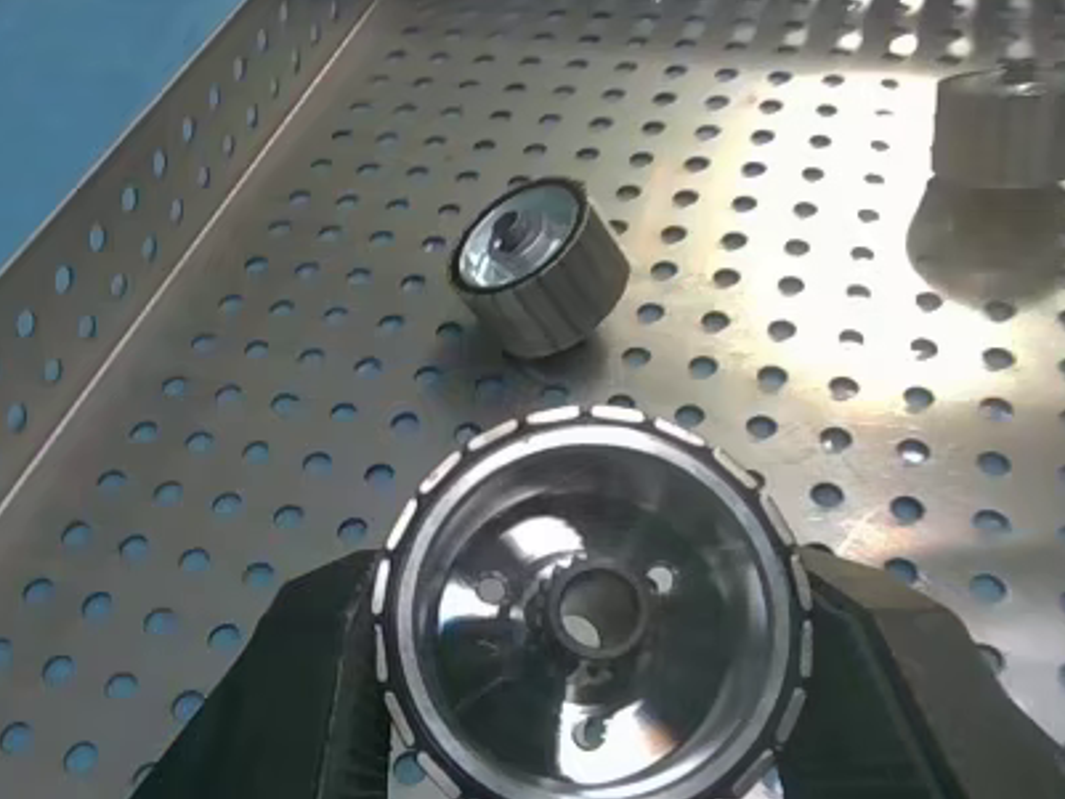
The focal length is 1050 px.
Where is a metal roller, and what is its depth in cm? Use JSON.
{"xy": [540, 266], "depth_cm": 21.6}
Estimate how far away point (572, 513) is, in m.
0.098
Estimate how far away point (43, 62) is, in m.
0.350
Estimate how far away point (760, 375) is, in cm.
22.6
